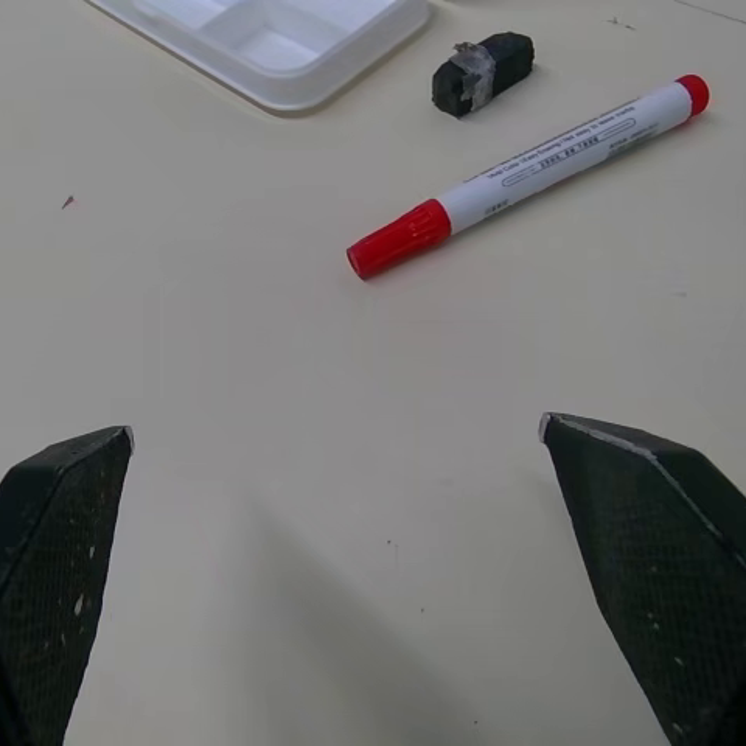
the red marker major axis length: 5.4 in
the red marker est. width: 0.6 in
the red marker camera distance: 7.9 in
